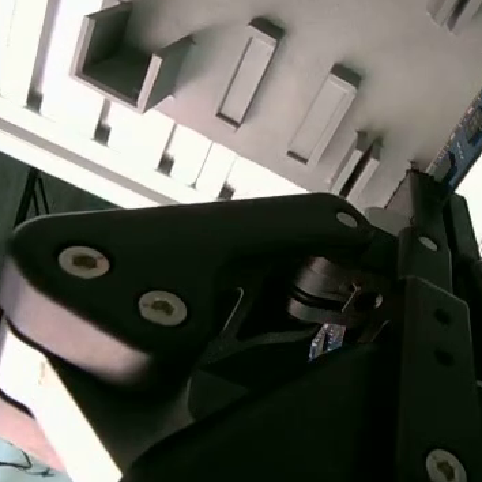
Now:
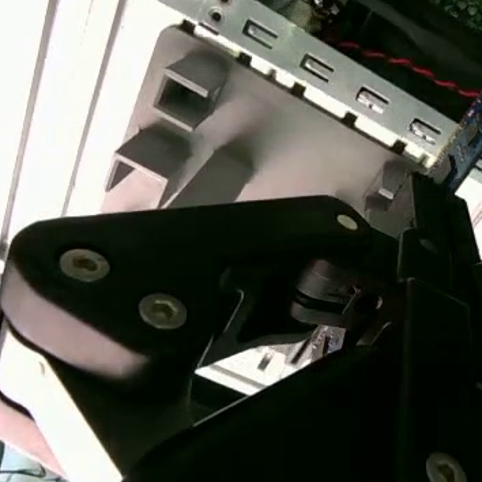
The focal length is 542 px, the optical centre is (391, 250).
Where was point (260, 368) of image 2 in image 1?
hidden
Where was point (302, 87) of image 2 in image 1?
out of view
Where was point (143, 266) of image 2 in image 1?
on the gripper
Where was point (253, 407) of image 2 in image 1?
on the gripper
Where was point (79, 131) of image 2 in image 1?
out of view
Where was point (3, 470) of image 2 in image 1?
out of view
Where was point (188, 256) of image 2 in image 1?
on the gripper
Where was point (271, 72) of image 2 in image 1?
out of view
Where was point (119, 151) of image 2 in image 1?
out of view
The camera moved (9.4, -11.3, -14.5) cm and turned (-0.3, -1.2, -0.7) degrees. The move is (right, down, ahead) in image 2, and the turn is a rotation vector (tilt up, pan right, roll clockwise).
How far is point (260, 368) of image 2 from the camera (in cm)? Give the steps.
Same point in image 1: hidden, so can't triangulate
Depth ≈ 50.8 cm
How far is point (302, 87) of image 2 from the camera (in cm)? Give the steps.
Same point in image 1: out of view, so can't triangulate
Depth ≈ 36.7 cm
